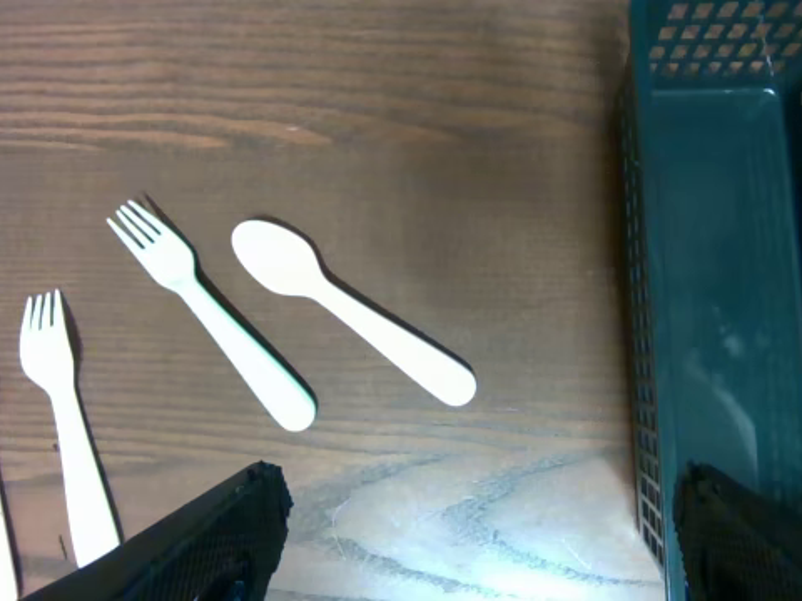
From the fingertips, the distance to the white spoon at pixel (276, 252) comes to 25 centimetres.
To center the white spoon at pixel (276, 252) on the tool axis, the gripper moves 11 centimetres left and 4 centimetres down.
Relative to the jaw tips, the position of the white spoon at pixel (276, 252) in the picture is higher.
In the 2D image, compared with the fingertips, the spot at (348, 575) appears lower.
